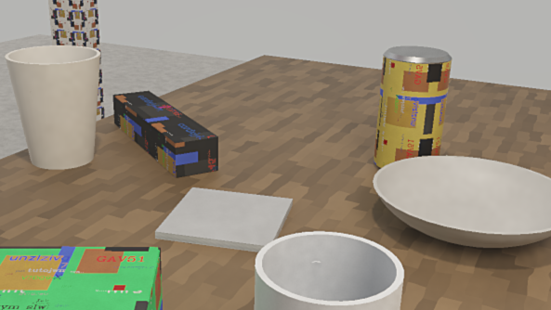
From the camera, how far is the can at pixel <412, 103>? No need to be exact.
654 millimeters

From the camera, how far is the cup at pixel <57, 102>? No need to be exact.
642 millimeters

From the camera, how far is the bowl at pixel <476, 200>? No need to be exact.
623 millimeters

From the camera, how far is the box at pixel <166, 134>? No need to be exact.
672 millimeters

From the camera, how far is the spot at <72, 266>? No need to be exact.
363 millimeters

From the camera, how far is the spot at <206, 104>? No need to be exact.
914 millimeters

